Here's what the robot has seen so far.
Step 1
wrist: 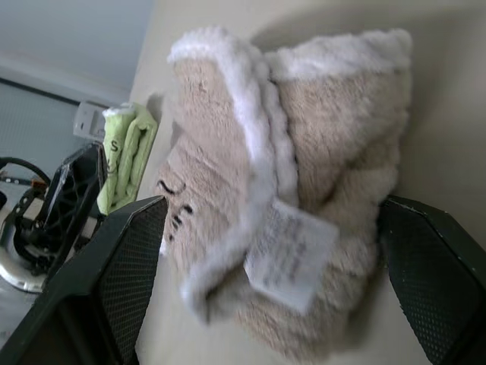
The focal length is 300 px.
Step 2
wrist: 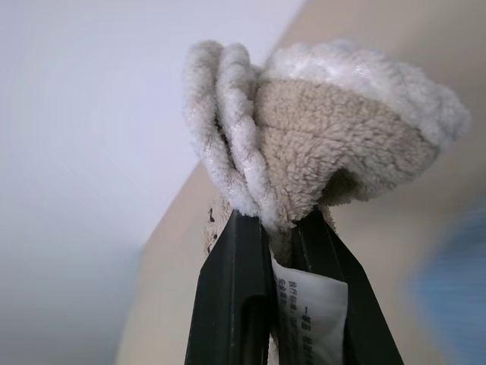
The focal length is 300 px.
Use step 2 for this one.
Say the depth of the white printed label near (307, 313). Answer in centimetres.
5.9
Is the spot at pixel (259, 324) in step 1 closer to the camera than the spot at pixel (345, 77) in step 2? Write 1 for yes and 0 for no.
0
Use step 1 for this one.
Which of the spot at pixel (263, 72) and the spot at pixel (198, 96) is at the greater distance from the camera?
spot at pixel (198, 96)
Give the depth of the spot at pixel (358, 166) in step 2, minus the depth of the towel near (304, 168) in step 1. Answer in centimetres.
-2.0
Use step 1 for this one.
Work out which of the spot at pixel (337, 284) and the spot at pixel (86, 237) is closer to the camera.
spot at pixel (337, 284)
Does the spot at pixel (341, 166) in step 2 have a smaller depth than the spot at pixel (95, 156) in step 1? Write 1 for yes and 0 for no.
1
